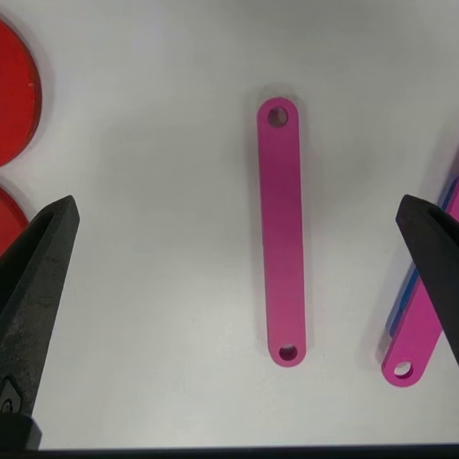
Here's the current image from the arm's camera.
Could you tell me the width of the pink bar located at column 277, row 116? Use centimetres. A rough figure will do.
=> 2cm
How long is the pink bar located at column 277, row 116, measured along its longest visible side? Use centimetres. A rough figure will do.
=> 13cm
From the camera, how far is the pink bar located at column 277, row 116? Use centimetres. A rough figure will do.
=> 18cm
